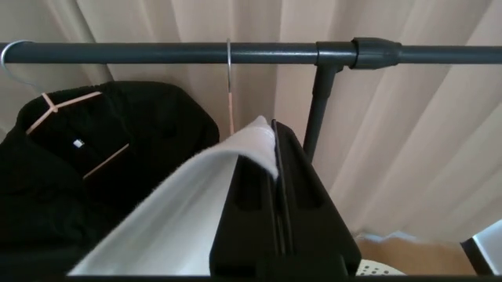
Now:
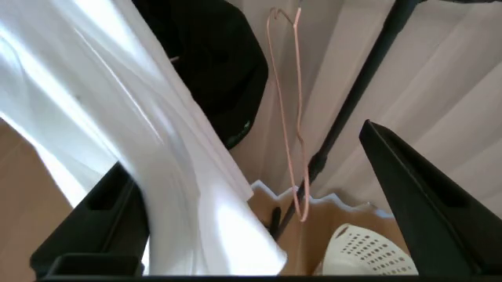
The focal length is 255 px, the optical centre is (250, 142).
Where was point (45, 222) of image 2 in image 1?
out of view
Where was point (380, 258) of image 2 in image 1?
out of view
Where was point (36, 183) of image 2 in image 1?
out of view
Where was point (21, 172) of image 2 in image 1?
out of view
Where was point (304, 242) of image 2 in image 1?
out of view
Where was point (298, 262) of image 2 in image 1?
out of view
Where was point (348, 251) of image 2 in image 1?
out of view
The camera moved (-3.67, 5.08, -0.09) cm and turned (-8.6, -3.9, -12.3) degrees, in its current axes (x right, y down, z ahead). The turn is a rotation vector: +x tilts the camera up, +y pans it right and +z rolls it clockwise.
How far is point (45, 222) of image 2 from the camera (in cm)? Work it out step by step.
Same point in image 1: out of view, so can't triangulate
Estimated depth: about 118.5 cm
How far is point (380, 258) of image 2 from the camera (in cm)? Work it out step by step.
Same point in image 1: out of view, so can't triangulate
Estimated depth: about 105.3 cm
